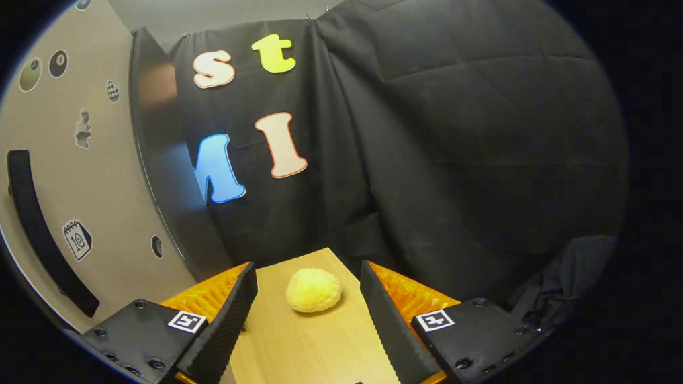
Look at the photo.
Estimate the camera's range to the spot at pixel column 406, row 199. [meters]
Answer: 0.803 meters, roughly.
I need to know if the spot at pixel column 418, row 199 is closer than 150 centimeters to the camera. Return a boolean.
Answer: True
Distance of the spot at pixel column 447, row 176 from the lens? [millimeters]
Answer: 666 millimeters, roughly.
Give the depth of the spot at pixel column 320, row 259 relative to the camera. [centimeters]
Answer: That's 87.0 centimeters.
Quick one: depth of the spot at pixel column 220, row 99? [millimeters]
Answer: I'd estimate 698 millimeters.
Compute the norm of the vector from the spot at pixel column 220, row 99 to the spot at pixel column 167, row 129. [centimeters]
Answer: Close to 41.9 centimeters.
